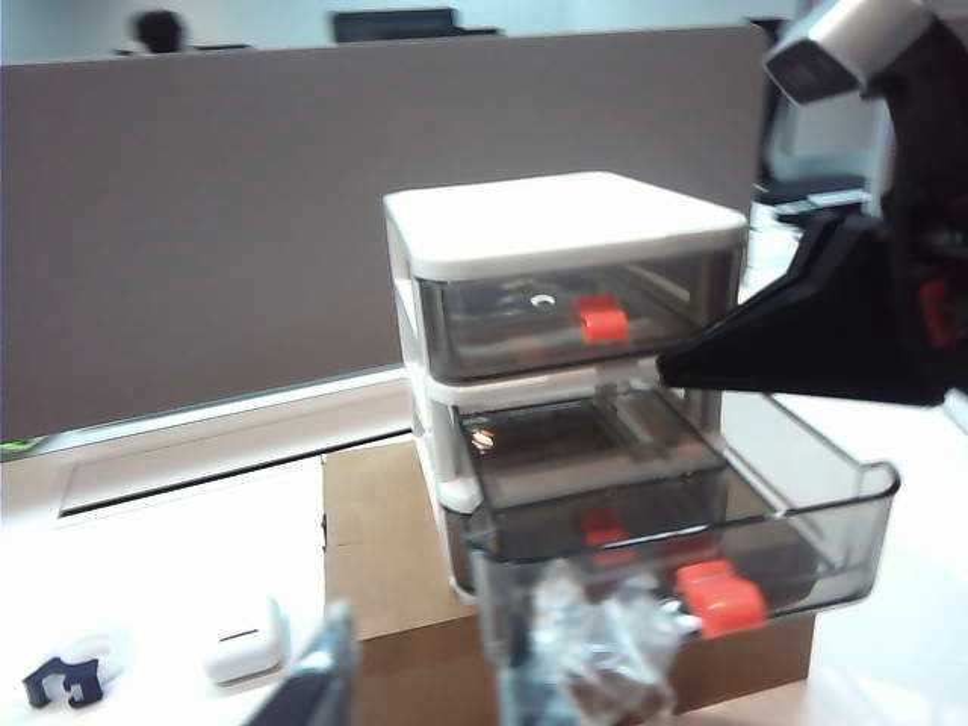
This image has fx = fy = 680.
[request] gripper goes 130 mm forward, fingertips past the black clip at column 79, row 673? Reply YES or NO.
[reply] NO
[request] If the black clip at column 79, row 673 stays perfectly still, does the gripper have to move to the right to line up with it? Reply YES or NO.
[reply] NO
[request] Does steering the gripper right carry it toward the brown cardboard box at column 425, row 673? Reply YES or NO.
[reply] NO
